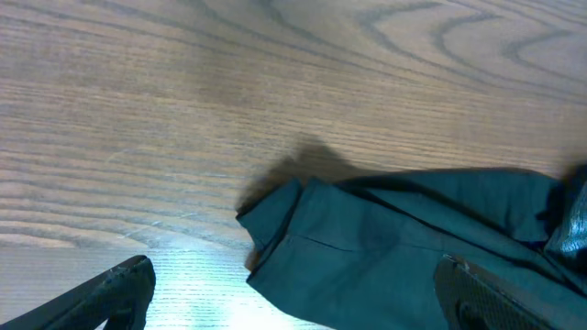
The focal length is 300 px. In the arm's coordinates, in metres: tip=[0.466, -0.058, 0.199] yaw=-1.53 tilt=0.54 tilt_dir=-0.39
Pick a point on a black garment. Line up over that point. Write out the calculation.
Black garment: at (353, 237)
Spot straight below the gripper: (243, 205)
Offset right in the picture ≈ 0.109 m
Offset up in the picture ≈ -0.031 m
Picture right, in the arm's axes = (cos(yaw), sin(yaw)) = (cos(-1.53), sin(-1.53)) = (0.041, -0.999)
Picture up, in the arm's axes = (-sin(yaw), cos(yaw)) = (0.999, 0.041)
Move = offset right * picture right + offset up * picture up = 0.109 * (0.041, -0.999) + (-0.031) * (0.999, 0.041) = (-0.026, -0.110) m
New position = tip + move = (0.466, -0.058) + (-0.026, -0.110) = (0.440, -0.168) m
Length of the move = sqrt((-0.026)^2 + (-0.110)^2) = 0.113 m
Lined up to begin with (within 0.02 m)? 0.113 >= 0.02, so no
